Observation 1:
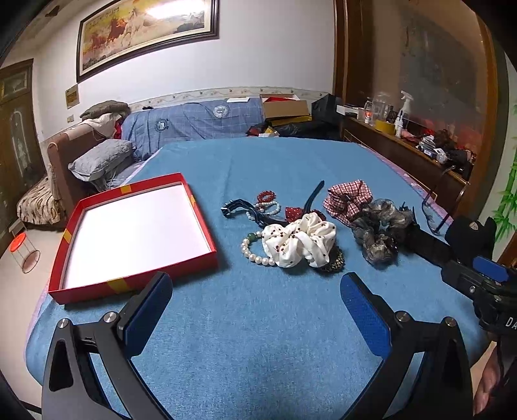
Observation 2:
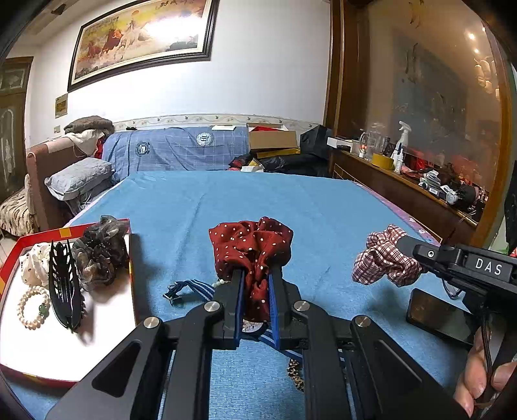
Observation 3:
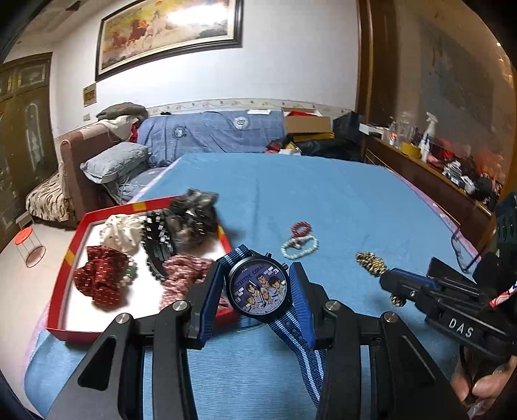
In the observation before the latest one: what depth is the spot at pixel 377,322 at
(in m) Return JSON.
{"answer_m": 0.18}
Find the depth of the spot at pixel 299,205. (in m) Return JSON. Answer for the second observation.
{"answer_m": 0.47}
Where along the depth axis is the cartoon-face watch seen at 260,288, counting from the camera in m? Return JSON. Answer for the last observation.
{"answer_m": 0.11}
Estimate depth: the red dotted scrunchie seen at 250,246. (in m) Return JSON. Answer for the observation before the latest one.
{"answer_m": 0.12}
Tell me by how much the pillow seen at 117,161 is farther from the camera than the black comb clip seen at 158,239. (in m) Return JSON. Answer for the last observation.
{"answer_m": 1.00}
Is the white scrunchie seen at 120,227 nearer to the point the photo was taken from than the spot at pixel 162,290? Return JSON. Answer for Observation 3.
{"answer": false}
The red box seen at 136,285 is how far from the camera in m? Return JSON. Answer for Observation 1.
{"answer_m": 0.20}
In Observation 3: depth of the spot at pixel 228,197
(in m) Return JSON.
{"answer_m": 0.44}
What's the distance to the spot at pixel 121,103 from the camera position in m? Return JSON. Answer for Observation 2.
{"answer_m": 1.46}
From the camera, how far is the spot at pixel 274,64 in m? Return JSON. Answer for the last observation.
{"answer_m": 1.47}
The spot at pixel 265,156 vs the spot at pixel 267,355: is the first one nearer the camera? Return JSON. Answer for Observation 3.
{"answer": false}
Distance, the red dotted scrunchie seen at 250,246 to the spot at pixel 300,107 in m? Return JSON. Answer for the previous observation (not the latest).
{"answer_m": 1.93}
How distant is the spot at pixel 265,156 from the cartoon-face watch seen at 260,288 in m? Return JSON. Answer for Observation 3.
{"answer_m": 0.66}
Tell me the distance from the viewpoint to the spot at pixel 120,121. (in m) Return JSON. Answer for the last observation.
{"answer_m": 1.42}
